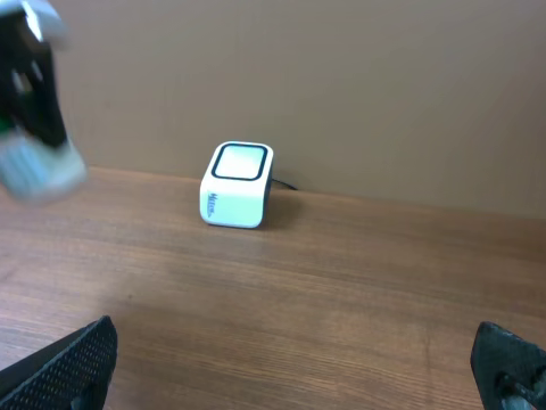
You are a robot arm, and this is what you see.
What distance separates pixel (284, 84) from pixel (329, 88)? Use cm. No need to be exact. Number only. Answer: 7
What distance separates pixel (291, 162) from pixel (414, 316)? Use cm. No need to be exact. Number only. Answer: 34
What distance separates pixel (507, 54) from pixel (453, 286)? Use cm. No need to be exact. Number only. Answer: 34
